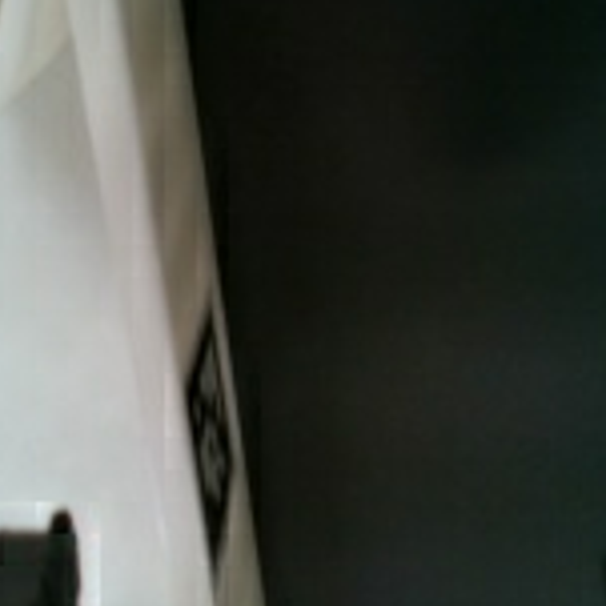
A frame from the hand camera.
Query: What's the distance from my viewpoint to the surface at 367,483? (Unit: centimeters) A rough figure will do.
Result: The surface at 367,483 sits about 14cm away.
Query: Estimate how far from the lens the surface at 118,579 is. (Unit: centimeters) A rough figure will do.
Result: The camera is 14cm from the surface at 118,579.
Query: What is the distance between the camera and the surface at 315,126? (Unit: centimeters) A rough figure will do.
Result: The surface at 315,126 sits about 12cm away.
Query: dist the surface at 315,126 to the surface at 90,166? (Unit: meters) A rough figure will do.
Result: 0.04m
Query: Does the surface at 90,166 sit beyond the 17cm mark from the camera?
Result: no
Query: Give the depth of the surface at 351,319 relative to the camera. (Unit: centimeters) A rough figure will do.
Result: It's 13cm away.
